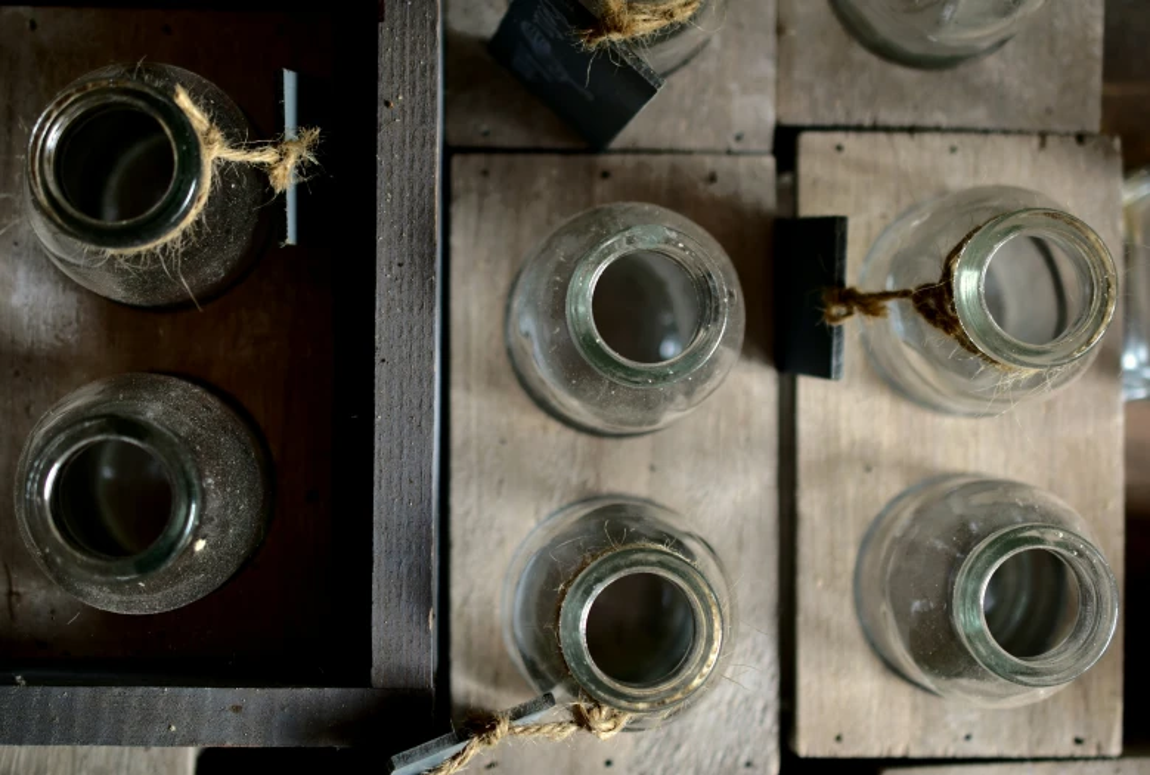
Prompt: Is the dusty glass jar at <985, 591> small enough across to fit a 15 cm opening?
Response: Yes.

Prompt: How long is the wooden plank at <896, 456> physically?
Response: Approx. 22.6 cm.

Prompt: Tell me the width of the wooden plank at <896, 456> in the real world.
Response: Approx. 11.9 cm.

Prompt: Is the glass jar at <988, 298>'s width under 4 cm?
Response: No.

Prompt: Which one is more distant from the lens: the wooden plank at <896, 456> or the jute rope at <220, 151>?
Response: The wooden plank.

